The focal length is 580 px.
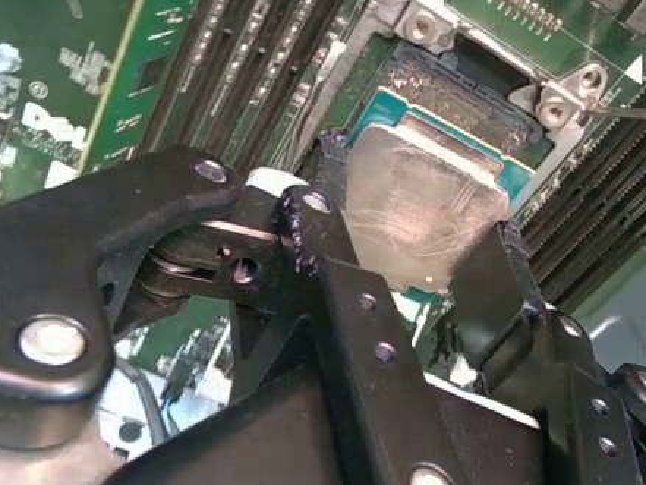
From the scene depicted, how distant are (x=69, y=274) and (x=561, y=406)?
7.3cm

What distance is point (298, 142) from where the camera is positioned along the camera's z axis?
18.1cm

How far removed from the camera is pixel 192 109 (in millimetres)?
176

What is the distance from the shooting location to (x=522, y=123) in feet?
0.55

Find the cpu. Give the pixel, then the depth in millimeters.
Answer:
(425, 194), 142 millimeters

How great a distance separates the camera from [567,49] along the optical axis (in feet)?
0.52

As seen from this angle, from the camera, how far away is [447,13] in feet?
0.50

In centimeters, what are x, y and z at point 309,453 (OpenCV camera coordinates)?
(-0.1, 2.4, 6.7)

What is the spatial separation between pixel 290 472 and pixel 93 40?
0.15 meters

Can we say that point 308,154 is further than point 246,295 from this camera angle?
Yes

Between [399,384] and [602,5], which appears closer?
[399,384]

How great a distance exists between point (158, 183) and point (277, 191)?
0.03 m

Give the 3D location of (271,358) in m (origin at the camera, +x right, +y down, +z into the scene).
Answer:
(-0.008, 0.019, 0.096)

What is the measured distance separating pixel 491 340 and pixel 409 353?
0.05 metres

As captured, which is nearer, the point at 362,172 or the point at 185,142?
the point at 362,172

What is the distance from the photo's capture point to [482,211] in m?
0.14

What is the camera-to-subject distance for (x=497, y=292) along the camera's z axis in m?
0.13

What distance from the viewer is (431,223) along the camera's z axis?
14.7 cm
